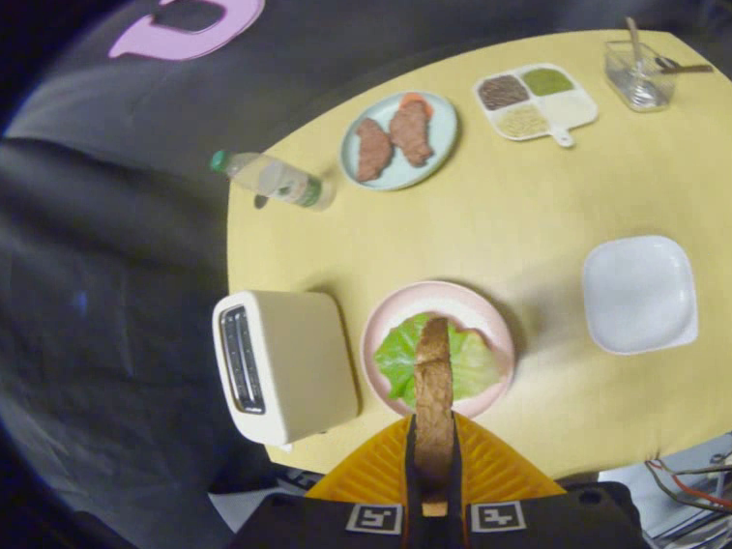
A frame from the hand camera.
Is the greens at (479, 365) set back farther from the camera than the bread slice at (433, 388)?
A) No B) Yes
B

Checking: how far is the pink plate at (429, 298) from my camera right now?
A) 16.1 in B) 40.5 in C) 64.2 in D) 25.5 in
A

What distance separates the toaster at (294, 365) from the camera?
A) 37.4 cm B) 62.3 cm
A

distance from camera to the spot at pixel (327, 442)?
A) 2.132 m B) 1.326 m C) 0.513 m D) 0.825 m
C

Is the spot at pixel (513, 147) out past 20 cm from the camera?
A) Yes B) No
A

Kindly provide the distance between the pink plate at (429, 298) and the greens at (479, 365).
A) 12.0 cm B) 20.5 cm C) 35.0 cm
A

